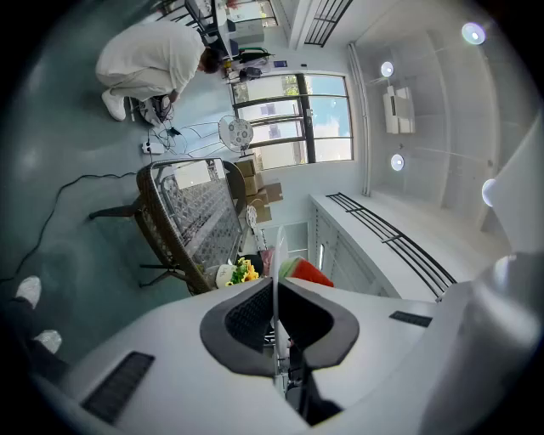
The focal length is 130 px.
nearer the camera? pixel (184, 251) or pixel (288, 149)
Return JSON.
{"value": "pixel (184, 251)"}
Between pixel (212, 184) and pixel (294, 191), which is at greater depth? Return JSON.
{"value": "pixel (294, 191)"}
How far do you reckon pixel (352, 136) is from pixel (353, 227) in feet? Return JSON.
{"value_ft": 12.1}
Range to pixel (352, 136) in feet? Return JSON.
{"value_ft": 12.7}
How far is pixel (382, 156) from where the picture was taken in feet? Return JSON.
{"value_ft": 12.0}
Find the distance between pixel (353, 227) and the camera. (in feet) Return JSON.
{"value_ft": 8.3}
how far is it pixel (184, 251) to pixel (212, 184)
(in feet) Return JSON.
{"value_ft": 1.4}
